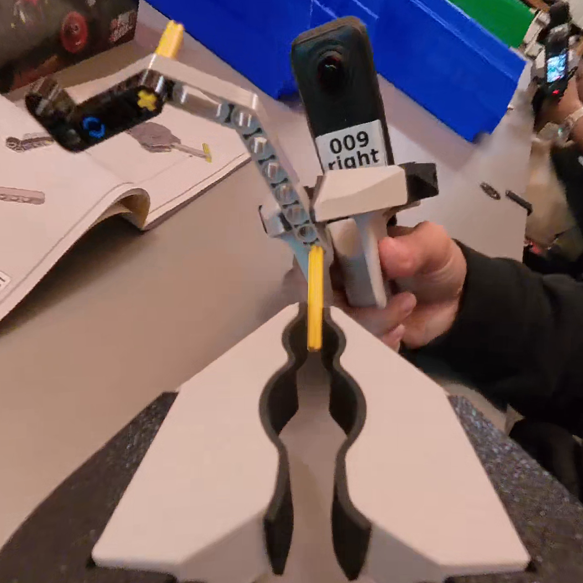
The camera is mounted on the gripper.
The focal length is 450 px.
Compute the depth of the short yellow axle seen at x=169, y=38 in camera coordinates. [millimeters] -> Depth: 125 millimeters.
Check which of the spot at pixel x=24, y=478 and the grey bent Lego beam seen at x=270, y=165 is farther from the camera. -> The farther one is the spot at pixel x=24, y=478.
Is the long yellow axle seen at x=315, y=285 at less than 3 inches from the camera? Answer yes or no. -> no
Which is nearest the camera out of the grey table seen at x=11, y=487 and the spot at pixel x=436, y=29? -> The nearer one is the grey table seen at x=11, y=487.
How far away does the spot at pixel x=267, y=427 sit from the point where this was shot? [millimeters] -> Maybe 84 millimeters.
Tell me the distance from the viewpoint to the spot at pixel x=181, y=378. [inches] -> Somewhere near 9.6 inches.
